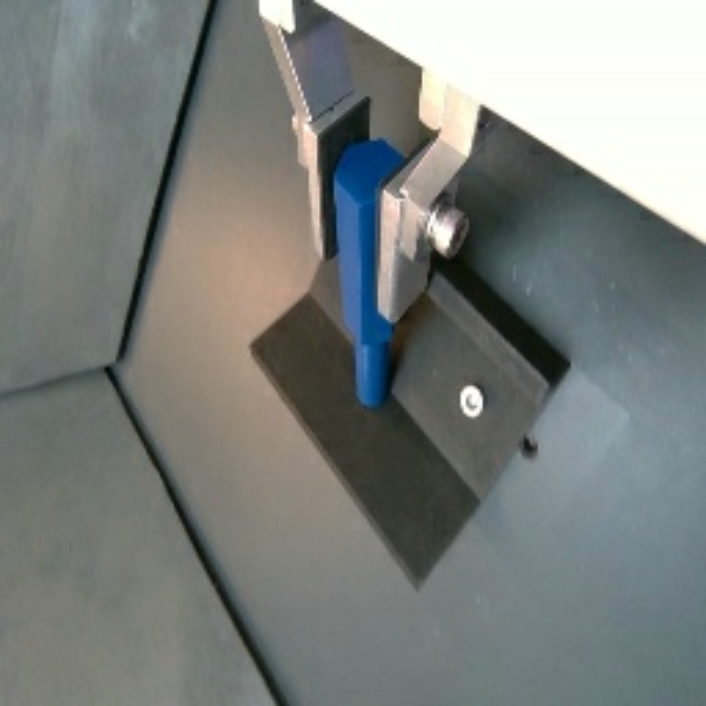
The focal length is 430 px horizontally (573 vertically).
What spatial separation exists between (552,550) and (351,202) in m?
0.138

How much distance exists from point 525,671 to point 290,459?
0.477 feet

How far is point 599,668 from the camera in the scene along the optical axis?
17.1 cm

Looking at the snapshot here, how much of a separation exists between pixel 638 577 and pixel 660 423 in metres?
0.045

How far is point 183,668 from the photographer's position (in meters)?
0.281

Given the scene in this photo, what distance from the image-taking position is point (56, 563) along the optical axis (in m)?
0.312

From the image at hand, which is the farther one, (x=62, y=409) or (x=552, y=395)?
(x=62, y=409)

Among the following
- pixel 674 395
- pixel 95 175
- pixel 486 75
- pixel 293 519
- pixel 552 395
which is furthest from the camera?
pixel 95 175

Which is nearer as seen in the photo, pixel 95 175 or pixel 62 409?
pixel 95 175

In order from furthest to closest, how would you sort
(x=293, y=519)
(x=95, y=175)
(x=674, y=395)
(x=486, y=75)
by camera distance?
(x=95, y=175), (x=293, y=519), (x=674, y=395), (x=486, y=75)

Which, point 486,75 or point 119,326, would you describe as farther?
point 119,326

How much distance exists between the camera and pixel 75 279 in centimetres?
33.2

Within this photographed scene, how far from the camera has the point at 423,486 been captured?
0.625 feet

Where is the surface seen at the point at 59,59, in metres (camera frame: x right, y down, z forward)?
(-0.185, -0.143, 0.276)

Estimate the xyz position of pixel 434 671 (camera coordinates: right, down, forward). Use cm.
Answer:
(4.4, 12.0, 21.4)

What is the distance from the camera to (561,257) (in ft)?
0.559

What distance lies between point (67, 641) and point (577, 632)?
0.314 meters

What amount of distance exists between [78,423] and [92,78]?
20.3cm

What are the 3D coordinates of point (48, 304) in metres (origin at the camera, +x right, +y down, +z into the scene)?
(-0.235, -0.029, 0.338)

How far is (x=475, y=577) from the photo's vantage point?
19.8cm

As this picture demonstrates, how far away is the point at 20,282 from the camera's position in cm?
33.0

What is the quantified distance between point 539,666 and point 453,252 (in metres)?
0.152

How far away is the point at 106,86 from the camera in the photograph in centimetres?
28.3
